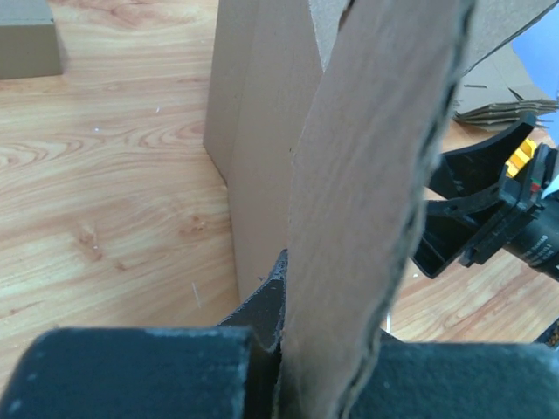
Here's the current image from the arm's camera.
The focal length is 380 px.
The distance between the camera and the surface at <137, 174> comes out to 36 centimetres.
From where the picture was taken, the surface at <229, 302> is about 34 centimetres away.
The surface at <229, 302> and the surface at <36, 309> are 14 centimetres apart.
